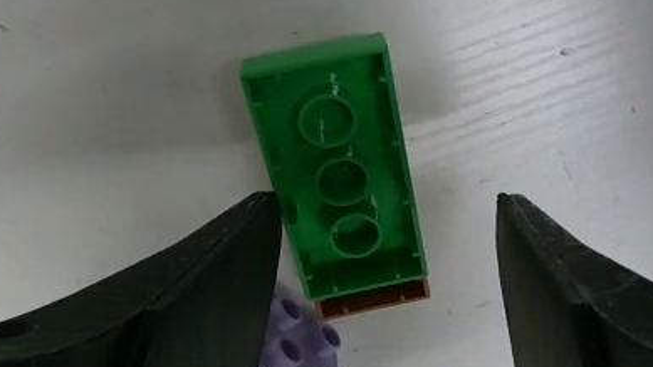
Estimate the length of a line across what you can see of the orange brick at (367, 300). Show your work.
Real size: about 3.1 cm
Endpoints: (318, 311), (429, 288)
Size in the image = sqrt((429 - 318)^2 + (311 - 288)^2) = 113 px
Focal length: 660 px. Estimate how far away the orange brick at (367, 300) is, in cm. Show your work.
Depth = focal length * real size / size in the image = 660 * 3.1 / 113 = 18.1 cm
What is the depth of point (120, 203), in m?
0.171
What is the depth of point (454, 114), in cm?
17.3
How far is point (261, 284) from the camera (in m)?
0.131
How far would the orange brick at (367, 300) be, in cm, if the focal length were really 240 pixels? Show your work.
Depth = focal length * real size / size in the image = 240 * 3.1 / 113 = 6.6 cm
